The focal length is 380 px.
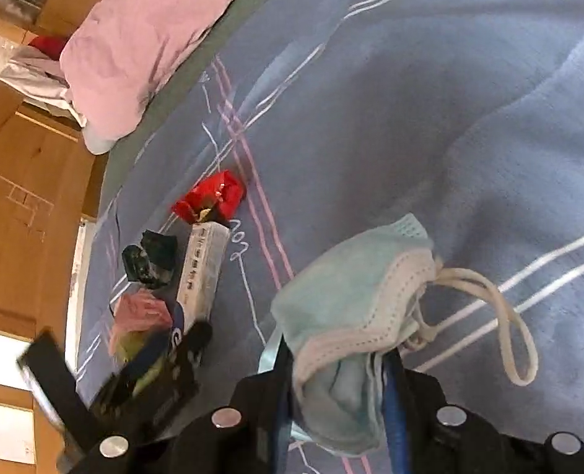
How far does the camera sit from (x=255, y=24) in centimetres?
51.2

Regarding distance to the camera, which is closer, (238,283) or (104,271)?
(238,283)

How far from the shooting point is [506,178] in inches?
7.00

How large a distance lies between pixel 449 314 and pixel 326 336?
10.3 cm

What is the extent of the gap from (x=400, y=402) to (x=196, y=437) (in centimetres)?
4.7

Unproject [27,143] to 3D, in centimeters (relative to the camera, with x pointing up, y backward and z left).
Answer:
(25.5, -83.9, 73.4)

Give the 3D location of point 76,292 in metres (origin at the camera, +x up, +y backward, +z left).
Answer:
(-0.118, -0.752, 0.488)

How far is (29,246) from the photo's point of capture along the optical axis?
0.719 metres

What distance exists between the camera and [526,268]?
15.7 centimetres

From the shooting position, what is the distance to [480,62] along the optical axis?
209 mm

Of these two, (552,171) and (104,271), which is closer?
(552,171)

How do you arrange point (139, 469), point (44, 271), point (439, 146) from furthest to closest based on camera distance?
point (44, 271), point (439, 146), point (139, 469)

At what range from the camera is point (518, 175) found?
17.3 cm

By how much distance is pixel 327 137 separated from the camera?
11.67 inches

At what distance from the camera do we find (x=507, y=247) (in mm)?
167

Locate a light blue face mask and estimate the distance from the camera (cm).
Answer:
[346, 293], 11.2 cm

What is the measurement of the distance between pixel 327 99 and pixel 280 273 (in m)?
0.153

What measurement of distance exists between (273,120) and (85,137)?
84.8 centimetres
